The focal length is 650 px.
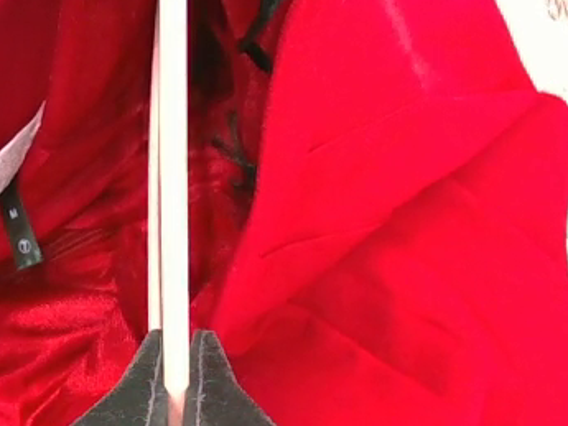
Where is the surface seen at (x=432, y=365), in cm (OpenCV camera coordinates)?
(6.6, 6.8, 29.2)

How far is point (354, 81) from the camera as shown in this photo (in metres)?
0.287

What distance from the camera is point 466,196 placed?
0.327 meters

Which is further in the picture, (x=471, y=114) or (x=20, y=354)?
(x=471, y=114)

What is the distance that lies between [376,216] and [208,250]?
7.9 centimetres

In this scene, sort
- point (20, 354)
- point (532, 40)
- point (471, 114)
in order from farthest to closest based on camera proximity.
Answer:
point (532, 40), point (471, 114), point (20, 354)

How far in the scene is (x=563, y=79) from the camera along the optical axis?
39.9 cm

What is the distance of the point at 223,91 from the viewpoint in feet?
1.017

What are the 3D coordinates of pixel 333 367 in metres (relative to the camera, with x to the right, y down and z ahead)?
(0.022, 0.069, 0.287)

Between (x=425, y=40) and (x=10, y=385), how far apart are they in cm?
24.4

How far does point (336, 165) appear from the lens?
0.283 meters

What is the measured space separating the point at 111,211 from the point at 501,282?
0.188 metres

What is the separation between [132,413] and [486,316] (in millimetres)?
246

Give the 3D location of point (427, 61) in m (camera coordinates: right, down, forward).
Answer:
(0.063, -0.067, 0.302)

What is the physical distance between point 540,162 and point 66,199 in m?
0.226

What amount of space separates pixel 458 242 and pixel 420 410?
0.085 metres

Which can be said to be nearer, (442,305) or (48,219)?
(48,219)

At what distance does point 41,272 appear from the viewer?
0.294 m

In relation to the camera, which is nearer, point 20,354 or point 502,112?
point 20,354

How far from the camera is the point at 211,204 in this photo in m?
0.315

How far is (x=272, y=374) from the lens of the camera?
0.280m

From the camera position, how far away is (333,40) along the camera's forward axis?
28.4 cm

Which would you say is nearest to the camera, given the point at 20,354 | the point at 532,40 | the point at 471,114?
the point at 20,354
